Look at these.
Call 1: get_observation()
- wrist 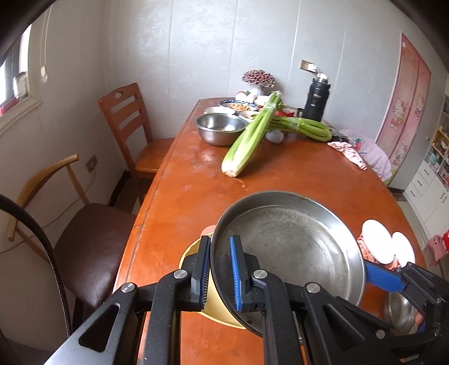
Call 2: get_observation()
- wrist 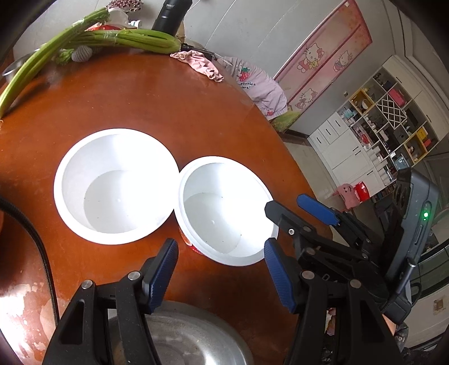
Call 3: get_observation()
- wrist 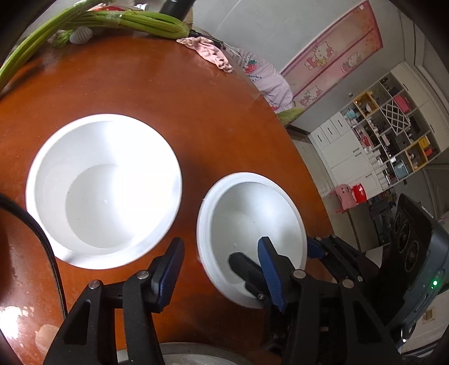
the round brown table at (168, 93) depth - 0.227 m
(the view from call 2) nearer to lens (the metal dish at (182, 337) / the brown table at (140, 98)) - the metal dish
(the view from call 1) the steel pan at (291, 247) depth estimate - 0.141 m
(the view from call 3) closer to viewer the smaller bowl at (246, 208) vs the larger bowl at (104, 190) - the larger bowl
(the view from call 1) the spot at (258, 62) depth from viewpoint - 0.843 m
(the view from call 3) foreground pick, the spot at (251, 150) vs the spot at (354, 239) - the spot at (251, 150)
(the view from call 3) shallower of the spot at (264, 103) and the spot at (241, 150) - the spot at (241, 150)
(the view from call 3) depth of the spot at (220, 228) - 0.154 m
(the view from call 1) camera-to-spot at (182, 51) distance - 0.771 m
